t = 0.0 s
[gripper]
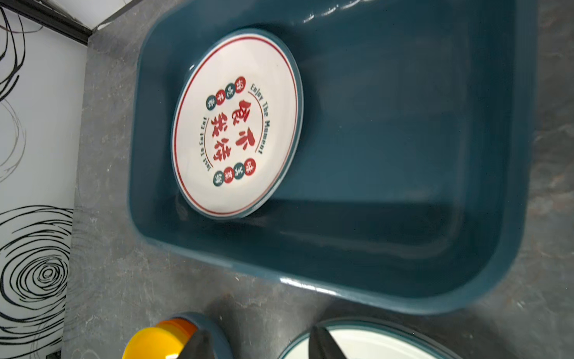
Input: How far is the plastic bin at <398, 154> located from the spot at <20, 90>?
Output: around 750 mm
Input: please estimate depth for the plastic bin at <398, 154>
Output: around 224 mm
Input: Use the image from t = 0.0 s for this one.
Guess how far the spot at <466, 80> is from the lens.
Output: around 206 mm
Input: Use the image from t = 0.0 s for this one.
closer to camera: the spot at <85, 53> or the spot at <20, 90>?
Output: the spot at <20, 90>
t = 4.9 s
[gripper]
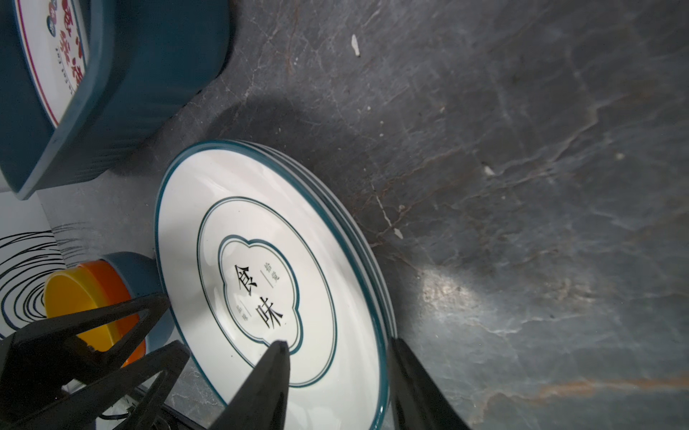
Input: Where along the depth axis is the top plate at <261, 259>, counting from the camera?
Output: around 160 mm
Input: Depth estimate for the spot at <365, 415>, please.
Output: around 124 mm
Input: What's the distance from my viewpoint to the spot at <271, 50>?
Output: around 140 mm
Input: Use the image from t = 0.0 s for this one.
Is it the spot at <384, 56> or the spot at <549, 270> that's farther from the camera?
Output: the spot at <384, 56>
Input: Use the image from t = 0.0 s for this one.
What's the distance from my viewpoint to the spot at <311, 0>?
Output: around 260 mm
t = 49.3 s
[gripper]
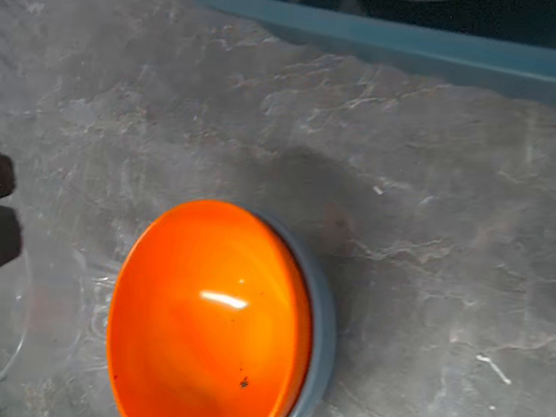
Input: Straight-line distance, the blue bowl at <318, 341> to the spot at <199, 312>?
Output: around 84 mm
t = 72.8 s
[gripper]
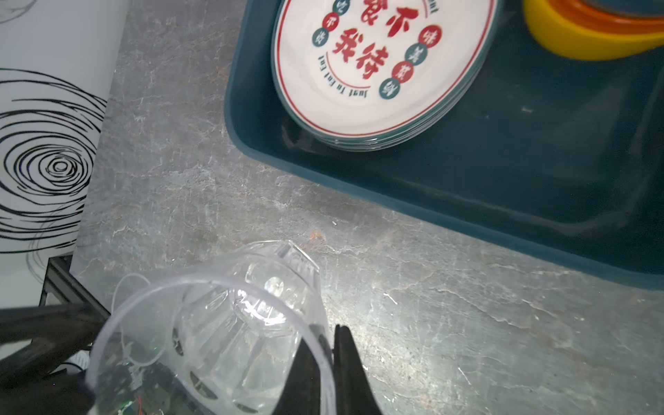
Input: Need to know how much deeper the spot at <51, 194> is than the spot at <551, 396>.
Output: around 274 mm
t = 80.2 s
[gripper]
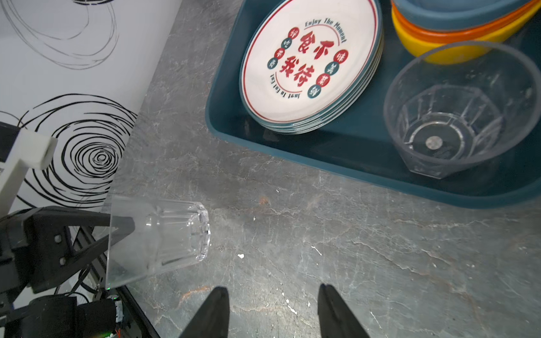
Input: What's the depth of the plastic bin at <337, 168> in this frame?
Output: around 196 mm
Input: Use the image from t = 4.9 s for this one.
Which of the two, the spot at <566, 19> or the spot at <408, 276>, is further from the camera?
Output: the spot at <408, 276>
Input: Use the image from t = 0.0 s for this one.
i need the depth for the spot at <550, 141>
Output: around 186 mm
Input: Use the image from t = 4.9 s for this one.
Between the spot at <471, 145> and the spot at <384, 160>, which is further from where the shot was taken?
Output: the spot at <384, 160>
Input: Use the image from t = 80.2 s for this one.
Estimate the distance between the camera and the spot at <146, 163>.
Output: around 510 mm
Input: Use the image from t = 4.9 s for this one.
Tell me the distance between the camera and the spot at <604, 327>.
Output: around 93 mm
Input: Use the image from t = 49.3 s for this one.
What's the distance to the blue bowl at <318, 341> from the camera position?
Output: around 206 mm
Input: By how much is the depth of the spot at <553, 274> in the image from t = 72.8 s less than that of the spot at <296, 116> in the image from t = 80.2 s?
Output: 81 mm
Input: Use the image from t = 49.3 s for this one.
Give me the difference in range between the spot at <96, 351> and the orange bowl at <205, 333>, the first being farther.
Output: around 74 mm
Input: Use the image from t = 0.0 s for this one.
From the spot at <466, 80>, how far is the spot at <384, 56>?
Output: around 64 mm
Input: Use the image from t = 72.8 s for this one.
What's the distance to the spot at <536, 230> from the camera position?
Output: around 186 mm
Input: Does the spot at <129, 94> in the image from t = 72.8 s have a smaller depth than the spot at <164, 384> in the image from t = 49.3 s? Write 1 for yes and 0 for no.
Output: 0
